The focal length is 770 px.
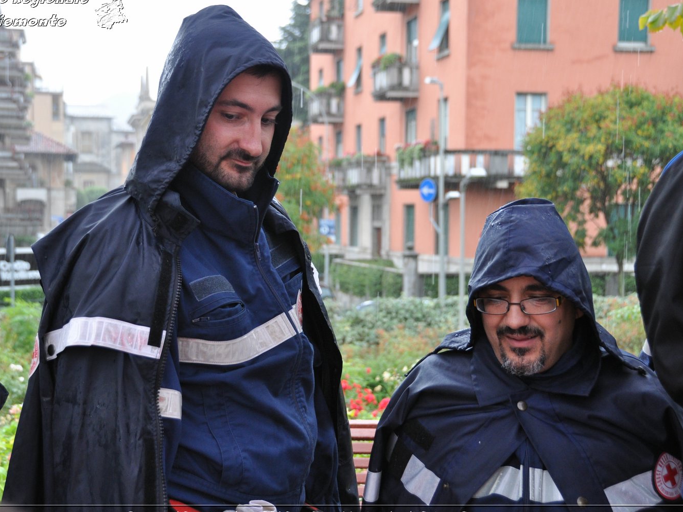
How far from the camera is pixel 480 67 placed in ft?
65.7

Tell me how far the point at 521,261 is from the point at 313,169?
15075 millimetres

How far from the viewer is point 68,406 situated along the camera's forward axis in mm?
2079

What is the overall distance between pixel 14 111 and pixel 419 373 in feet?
41.2

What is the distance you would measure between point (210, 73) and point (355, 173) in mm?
24423

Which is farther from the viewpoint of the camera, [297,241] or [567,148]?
[567,148]

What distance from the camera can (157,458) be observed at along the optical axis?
6.81ft

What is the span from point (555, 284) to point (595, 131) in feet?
45.6

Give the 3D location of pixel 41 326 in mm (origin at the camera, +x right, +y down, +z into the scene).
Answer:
(-845, 199, 2151)

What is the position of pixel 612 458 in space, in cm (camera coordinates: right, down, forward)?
(92, 69, 265)

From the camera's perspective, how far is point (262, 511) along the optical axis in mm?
2254

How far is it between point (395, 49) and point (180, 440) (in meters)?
23.3

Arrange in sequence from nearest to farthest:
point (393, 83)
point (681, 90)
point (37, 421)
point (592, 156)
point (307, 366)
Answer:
point (37, 421) → point (307, 366) → point (592, 156) → point (681, 90) → point (393, 83)

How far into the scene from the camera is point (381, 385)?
808 centimetres

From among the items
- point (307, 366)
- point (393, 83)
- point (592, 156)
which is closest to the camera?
point (307, 366)

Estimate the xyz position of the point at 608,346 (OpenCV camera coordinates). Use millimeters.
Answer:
(949, 323, 2776)

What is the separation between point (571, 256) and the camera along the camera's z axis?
110 inches

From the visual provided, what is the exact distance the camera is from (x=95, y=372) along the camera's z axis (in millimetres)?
2074

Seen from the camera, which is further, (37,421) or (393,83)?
(393,83)

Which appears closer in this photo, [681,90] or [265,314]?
[265,314]

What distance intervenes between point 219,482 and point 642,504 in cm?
142

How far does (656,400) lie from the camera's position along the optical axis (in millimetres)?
2678

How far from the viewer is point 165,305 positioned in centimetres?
217
